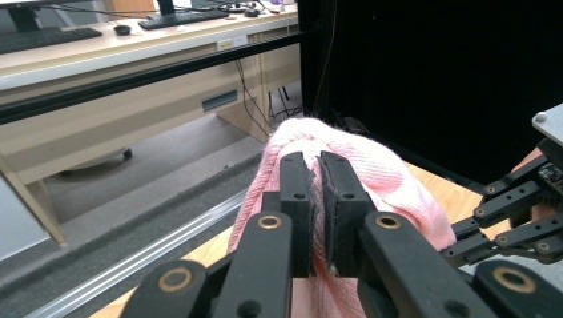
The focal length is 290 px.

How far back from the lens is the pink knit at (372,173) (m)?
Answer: ~0.12m
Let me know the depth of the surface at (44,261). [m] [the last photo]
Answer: ~1.17m
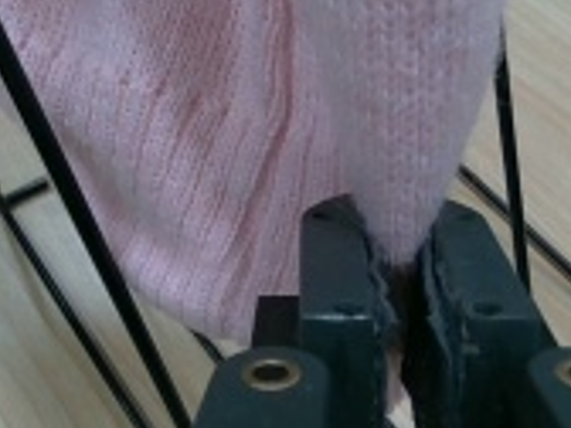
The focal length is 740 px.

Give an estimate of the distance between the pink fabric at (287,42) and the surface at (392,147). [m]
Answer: ~0.04m
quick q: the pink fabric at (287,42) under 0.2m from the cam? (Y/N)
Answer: Y
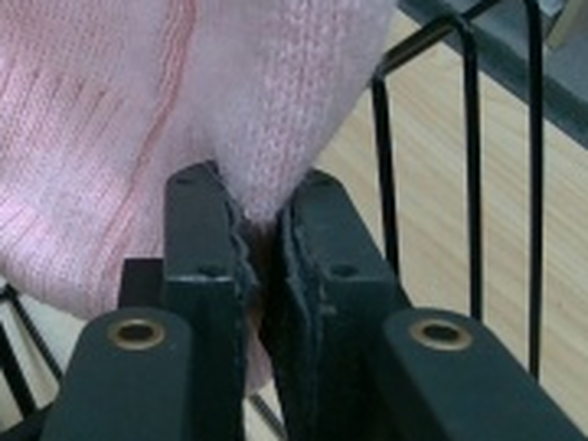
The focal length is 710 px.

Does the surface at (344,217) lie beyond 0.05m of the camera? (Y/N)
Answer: Y
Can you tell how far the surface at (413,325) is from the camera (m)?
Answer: ~0.07m
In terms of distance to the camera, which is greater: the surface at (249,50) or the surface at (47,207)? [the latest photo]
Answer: the surface at (47,207)
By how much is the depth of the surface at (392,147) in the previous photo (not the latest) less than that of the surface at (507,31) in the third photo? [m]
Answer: 1.39m
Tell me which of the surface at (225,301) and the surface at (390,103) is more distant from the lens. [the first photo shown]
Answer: the surface at (390,103)
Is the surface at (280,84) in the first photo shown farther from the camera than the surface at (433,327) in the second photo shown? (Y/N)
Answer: Y
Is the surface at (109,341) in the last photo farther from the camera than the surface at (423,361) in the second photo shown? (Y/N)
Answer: N
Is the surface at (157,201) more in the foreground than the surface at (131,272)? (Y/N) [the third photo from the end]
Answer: N
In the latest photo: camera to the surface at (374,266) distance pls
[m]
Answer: ~0.08m
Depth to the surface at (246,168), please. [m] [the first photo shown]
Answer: ~1.63m
